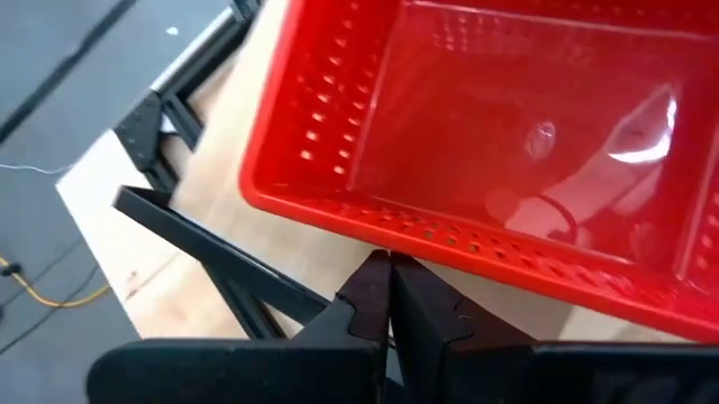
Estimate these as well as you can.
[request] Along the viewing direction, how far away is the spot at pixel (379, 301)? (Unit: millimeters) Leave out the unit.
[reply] 71
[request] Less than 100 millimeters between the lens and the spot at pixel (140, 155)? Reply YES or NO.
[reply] NO
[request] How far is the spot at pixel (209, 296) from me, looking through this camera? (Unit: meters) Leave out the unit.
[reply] 0.350
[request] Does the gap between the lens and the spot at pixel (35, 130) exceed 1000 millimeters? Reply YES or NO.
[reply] YES
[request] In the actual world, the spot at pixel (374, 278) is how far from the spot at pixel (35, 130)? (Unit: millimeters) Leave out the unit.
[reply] 2080
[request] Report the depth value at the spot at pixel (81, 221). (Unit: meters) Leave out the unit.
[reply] 0.397
